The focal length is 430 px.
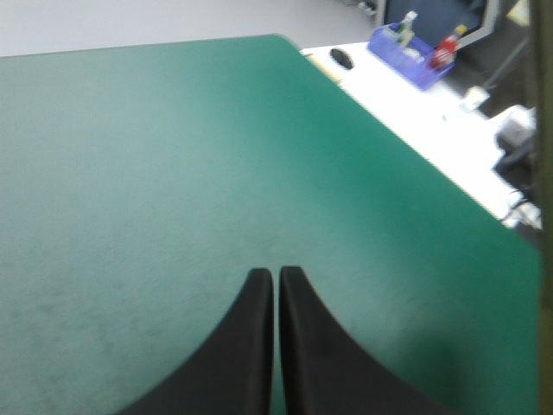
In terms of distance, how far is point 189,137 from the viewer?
572 millimetres

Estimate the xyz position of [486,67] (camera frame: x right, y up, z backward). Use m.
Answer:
(0.621, 0.348, -1.264)

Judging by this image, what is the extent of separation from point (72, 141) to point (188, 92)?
190mm

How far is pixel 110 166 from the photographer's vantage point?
19.83 inches

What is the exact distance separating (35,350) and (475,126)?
3.702 ft

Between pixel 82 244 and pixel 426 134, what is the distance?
79.5 centimetres

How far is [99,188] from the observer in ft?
1.568

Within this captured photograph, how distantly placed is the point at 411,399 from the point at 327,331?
0.080 ft

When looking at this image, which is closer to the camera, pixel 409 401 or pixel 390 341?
pixel 409 401

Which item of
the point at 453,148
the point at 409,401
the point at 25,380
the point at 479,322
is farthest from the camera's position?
the point at 453,148

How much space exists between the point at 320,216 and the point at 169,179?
0.190 meters

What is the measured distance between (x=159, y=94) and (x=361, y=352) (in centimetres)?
58.9

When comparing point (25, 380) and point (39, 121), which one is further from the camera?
point (39, 121)

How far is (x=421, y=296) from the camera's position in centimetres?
48.9

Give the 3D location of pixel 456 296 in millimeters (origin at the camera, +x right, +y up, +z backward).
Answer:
(214, -128, -504)

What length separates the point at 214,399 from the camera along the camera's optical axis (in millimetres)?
61

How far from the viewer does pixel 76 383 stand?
334mm

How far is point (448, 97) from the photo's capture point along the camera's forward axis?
123.3 centimetres

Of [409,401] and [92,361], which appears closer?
[409,401]

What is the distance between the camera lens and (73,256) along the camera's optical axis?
0.408m

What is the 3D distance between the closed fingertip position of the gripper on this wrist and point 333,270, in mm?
376

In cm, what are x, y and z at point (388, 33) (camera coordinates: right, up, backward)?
(32.7, 43.8, -122.9)

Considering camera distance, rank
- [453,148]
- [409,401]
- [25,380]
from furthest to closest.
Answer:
1. [453,148]
2. [25,380]
3. [409,401]

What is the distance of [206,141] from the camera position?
57.5cm

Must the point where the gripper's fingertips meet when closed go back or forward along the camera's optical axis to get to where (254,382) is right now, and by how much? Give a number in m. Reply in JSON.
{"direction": "back", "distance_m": 0.053}

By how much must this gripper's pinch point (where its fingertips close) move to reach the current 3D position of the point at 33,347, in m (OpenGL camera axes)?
(-0.190, -0.095, -0.219)

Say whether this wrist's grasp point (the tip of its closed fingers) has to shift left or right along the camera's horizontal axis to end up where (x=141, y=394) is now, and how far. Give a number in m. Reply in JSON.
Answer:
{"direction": "left", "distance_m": 0.108}
